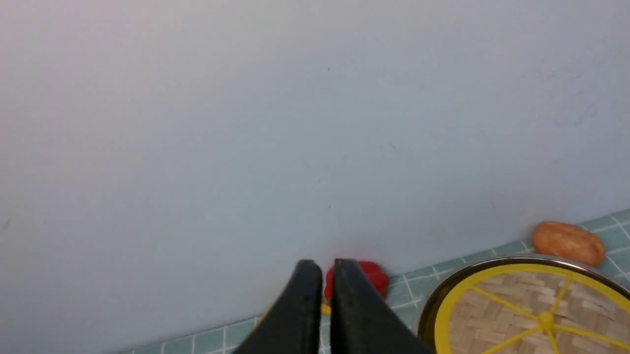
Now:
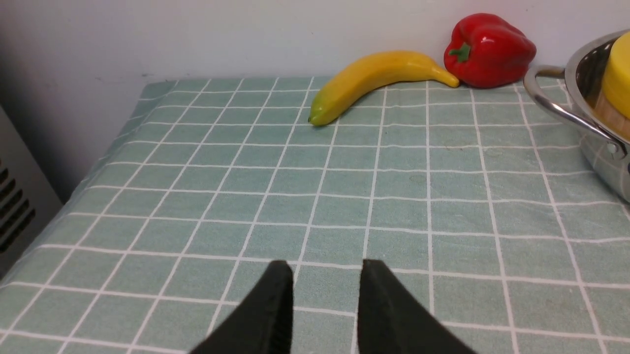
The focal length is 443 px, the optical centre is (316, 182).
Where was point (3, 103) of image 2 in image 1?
out of view
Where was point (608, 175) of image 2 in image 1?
out of view
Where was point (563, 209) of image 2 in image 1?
out of view
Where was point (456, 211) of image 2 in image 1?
out of view
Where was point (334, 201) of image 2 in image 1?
out of view
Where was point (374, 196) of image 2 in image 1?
out of view
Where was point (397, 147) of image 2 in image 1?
out of view
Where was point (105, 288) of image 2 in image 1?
out of view
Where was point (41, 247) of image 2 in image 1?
out of view
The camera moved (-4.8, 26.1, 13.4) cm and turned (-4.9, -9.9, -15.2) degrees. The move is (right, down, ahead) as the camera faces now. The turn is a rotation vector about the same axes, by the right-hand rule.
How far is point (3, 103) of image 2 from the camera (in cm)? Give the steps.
In image 1: out of view, so can't triangulate
Depth ≈ 67.2 cm
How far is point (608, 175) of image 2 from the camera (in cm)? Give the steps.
In image 1: out of view, so can't triangulate
Depth ≈ 33.7 cm
